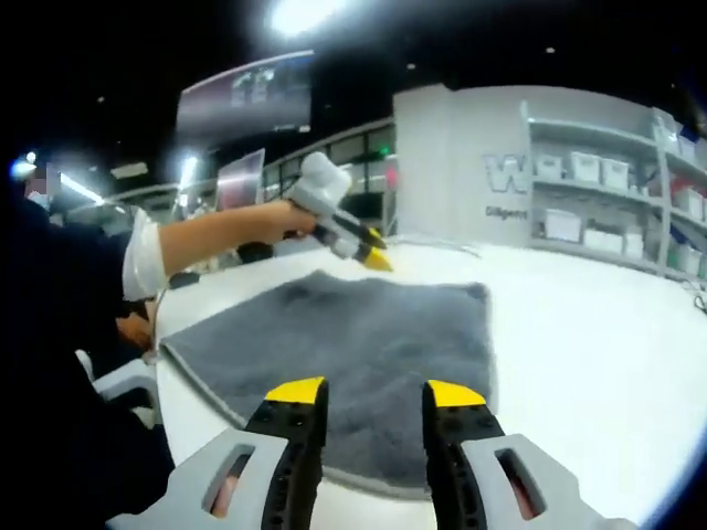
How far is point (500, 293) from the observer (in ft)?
1.297

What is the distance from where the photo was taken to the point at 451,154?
2397mm

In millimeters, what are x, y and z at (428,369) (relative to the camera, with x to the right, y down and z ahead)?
(54, 86, 195)

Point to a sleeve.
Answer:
(144, 260)

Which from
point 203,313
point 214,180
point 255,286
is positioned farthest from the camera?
point 214,180

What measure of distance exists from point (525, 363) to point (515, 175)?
8.849 ft

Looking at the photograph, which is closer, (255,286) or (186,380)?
(186,380)

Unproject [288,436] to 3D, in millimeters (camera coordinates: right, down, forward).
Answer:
(-26, 54, 61)

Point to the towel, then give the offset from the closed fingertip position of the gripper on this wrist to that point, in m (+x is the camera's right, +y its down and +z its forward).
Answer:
(354, 331), offset (-0.027, 0.011, 0.138)

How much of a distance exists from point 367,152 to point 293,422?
4.337 meters

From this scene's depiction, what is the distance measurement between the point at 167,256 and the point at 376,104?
400.6 centimetres

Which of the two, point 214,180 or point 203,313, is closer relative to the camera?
point 203,313

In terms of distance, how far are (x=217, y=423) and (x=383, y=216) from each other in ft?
9.631

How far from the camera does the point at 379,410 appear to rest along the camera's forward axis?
15.3 cm

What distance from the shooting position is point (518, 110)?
179.0 centimetres

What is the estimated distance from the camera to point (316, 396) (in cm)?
9.0

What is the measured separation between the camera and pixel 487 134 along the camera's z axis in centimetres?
212.9

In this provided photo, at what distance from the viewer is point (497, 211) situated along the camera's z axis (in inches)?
91.88

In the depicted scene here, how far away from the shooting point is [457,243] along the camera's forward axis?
40.39 inches
